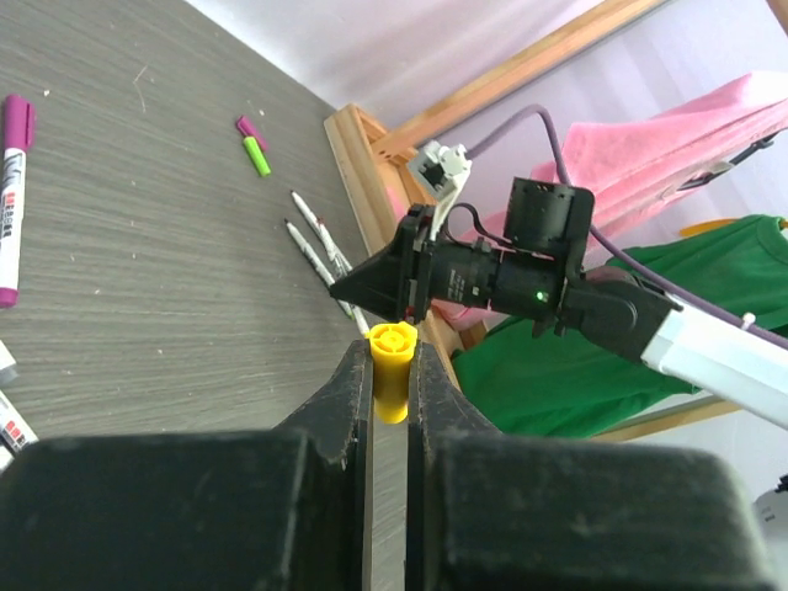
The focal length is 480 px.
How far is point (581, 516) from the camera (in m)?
0.03
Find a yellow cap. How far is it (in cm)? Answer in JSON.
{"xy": [392, 341], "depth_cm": 12.5}
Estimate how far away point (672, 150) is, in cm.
41.9
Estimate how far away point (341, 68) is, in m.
0.73
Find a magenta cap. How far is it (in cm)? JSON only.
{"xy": [20, 111], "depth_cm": 29.3}
